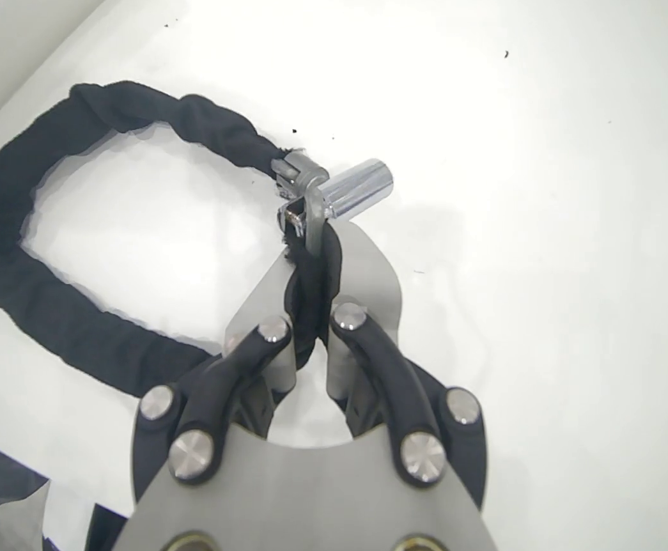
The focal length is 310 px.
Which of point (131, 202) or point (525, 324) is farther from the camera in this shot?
point (525, 324)

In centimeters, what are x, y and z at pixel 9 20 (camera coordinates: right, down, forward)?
(-17.5, -13.7, 12.6)

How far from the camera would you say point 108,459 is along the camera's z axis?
0.630 feet

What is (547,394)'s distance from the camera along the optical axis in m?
0.204

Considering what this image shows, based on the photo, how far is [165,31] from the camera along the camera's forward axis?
0.535 feet

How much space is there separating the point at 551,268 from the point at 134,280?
0.259 m

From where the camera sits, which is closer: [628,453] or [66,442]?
[66,442]

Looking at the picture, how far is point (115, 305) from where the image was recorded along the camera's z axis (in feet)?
0.593

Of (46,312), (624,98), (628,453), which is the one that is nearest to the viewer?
(46,312)

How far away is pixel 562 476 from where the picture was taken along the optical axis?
0.211 meters

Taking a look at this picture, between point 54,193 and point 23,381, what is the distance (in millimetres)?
127

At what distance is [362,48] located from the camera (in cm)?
17.2

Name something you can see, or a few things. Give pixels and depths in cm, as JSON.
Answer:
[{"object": "black fabric sleeve", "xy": [33, 283], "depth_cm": 16.5}]

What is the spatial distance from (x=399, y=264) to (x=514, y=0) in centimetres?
18.1

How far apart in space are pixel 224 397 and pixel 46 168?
0.199m

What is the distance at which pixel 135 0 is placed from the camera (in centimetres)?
15.9

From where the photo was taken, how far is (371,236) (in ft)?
0.610

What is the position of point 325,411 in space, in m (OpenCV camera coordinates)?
(-0.005, 0.084, 0.196)
